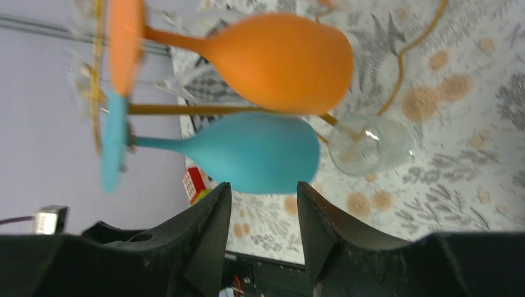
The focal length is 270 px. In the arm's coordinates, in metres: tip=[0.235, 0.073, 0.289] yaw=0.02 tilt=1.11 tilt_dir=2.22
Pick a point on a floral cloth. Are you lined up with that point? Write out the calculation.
Floral cloth: at (456, 191)
Going straight down, the gripper lands at: (440, 156)
Error right in the picture: about 0.019 m
Error up in the picture: about -0.041 m
Picture right, in the arm's axes = (cos(yaw), sin(yaw)) = (cos(0.02), sin(0.02)) = (1.000, 0.020)
Picture up, in the arm's axes = (-sin(yaw), cos(yaw)) = (-0.020, 1.000)
Move = error right * picture right + error up * picture up = 0.019 * (1.000, 0.020) + (-0.041) * (-0.020, 1.000) = (0.020, -0.041) m
New position = tip + move = (0.235, 0.073) + (0.020, -0.041) = (0.255, 0.032) m
Length of the move = sqrt(0.020^2 + (-0.041)^2) = 0.046 m
Lined up (within 0.02 m)? 0.046 >= 0.02, so no
